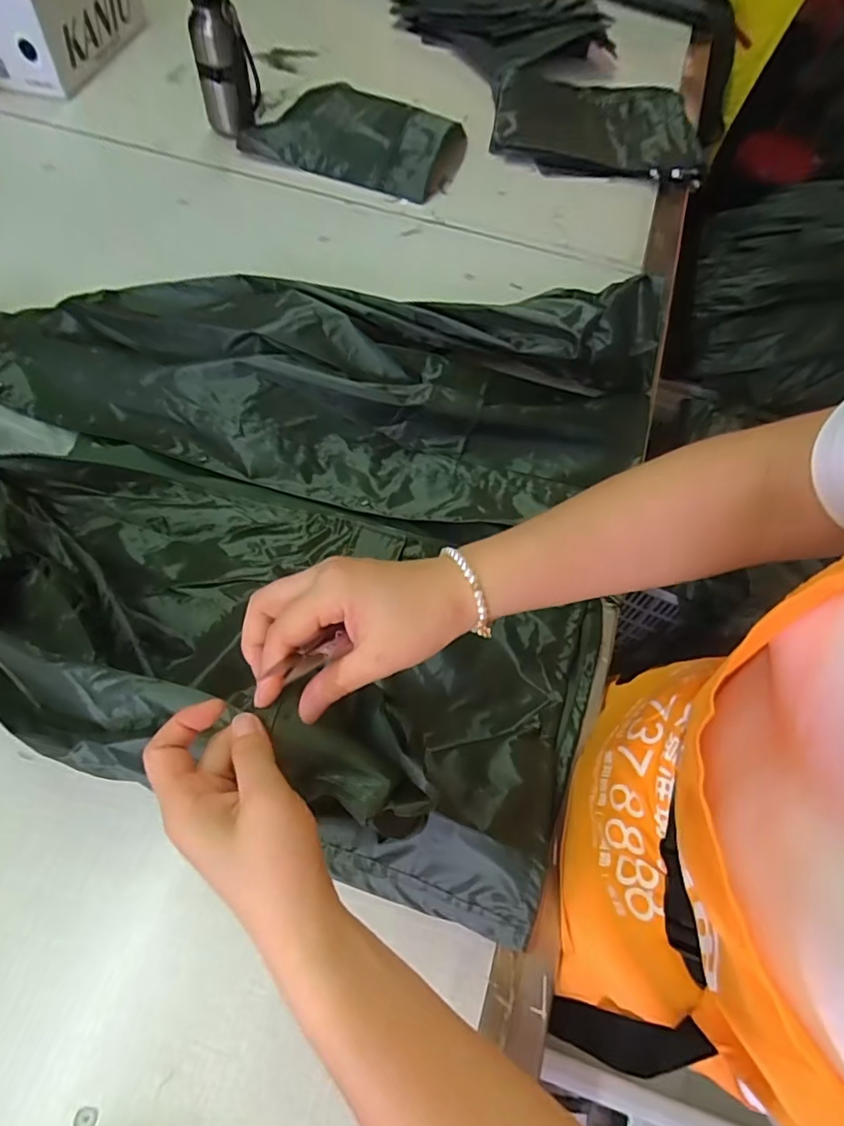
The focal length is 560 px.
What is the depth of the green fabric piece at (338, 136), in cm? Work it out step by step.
Endpoints: (255, 125), (451, 181)
Real size ≈ 33.2 cm
Size in the image = √((451 - 255)² + (181 - 125)²) = 204 px
Depth = focal length × real size / size in the image = 560 × 33.2 / 204 = 91.1 cm
